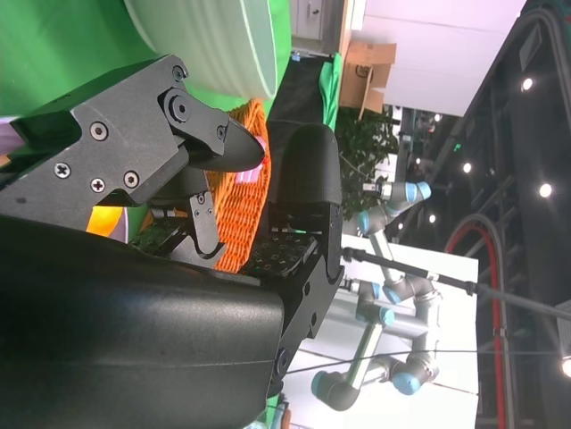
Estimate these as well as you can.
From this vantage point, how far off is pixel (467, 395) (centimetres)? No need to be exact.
189 centimetres.
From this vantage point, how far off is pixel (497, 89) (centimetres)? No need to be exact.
549 centimetres.
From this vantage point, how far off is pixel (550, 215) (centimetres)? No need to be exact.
385 centimetres.
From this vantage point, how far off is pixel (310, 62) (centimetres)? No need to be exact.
138 centimetres.
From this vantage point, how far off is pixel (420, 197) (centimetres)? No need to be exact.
148 centimetres.
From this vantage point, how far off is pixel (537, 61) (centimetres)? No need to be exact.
454 centimetres.
